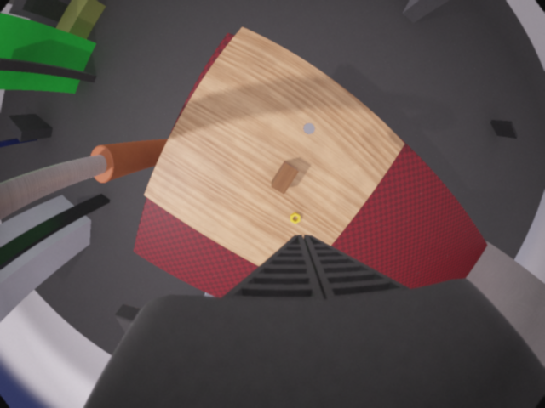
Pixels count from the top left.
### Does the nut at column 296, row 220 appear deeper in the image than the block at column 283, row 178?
Yep.

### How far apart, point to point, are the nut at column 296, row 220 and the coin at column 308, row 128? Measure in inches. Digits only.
7.2

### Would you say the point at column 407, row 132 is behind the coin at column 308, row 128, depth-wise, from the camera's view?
Yep.

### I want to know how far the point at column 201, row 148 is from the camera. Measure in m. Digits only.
0.377

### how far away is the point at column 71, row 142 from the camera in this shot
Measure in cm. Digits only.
119.4

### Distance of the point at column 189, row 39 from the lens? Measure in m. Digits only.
1.020

